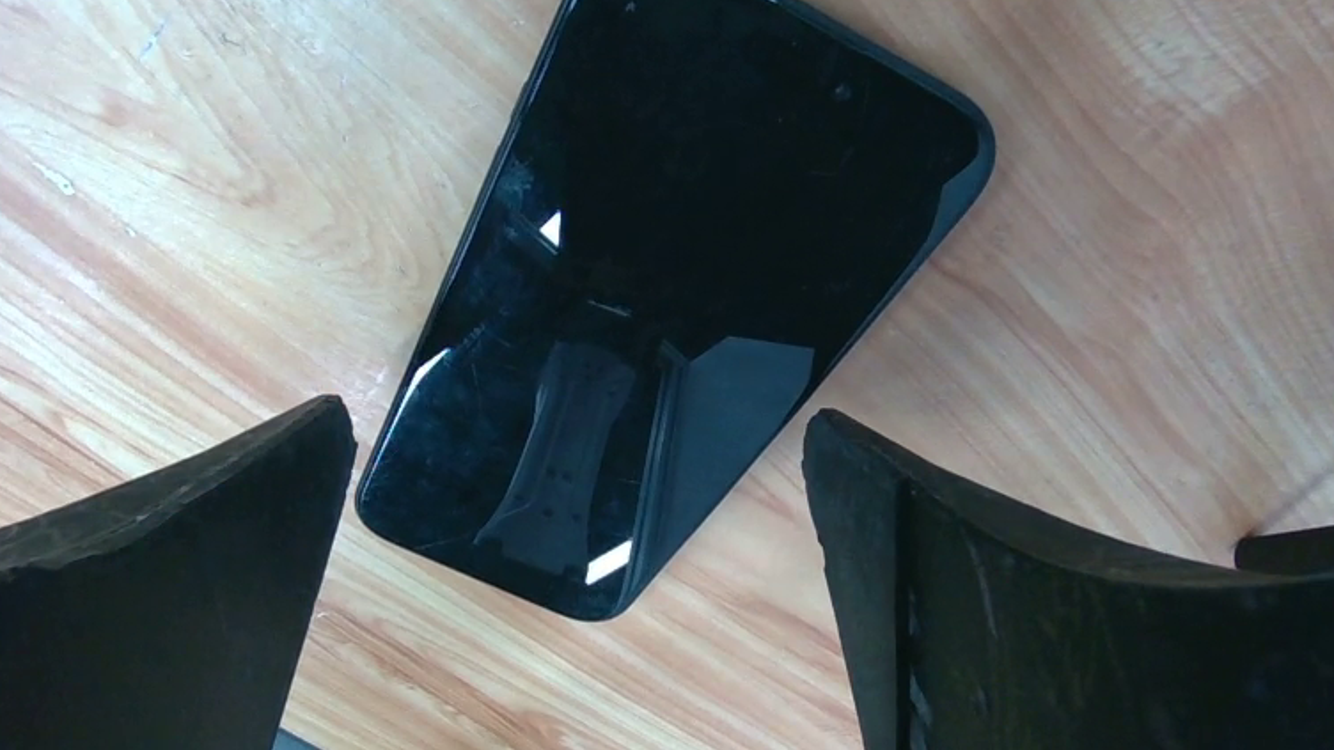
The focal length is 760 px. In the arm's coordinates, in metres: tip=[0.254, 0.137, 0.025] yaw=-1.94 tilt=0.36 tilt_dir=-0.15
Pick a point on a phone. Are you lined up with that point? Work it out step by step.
Phone: at (740, 172)
Going straight down, the gripper lands at: (577, 399)
Error right in the picture ≈ 0.029 m
Error up in the picture ≈ 0.049 m
Picture right, in the arm's axes = (cos(yaw), sin(yaw)) = (cos(-1.94), sin(-1.94)) = (-0.361, -0.933)
Picture up, in the arm's axes = (-sin(yaw), cos(yaw)) = (0.933, -0.361)
Move = error right × picture right + error up × picture up = 0.029 × (-0.361, -0.933) + 0.049 × (0.933, -0.361) = (0.035, -0.045) m
Goal = tip + move = (0.254, 0.137) + (0.035, -0.045) = (0.289, 0.092) m
Distance to move = √(0.035² + (-0.045)²) = 0.057 m
Lined up (within 0.02 m)? 0.057 ≥ 0.02, so no
